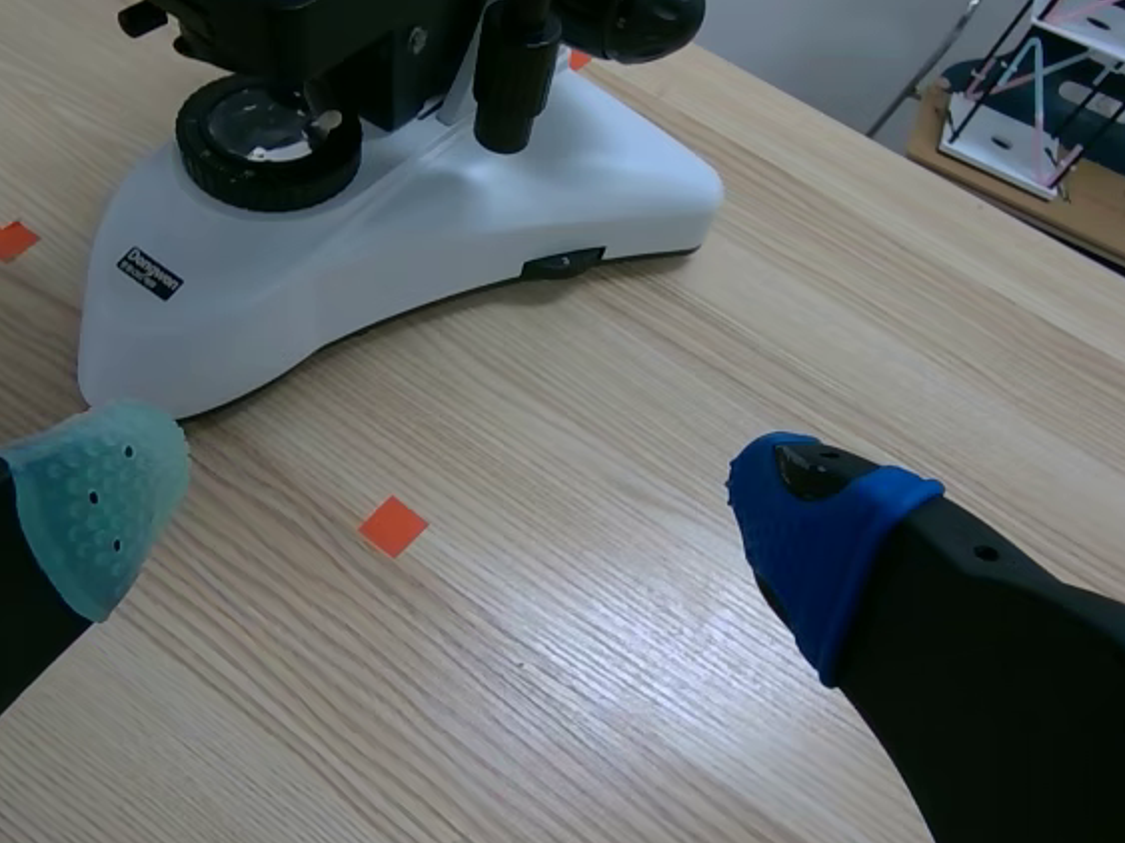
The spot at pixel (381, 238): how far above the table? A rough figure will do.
6 cm
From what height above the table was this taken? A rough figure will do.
28 cm
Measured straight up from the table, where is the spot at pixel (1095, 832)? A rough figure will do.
22 cm
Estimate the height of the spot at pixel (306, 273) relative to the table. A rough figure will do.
6 cm
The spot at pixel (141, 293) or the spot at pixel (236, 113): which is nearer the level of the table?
The spot at pixel (141, 293)
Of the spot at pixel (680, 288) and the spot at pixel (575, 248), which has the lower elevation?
The spot at pixel (680, 288)
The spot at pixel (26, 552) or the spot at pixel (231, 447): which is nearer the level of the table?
The spot at pixel (231, 447)
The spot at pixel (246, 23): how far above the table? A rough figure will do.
17 cm
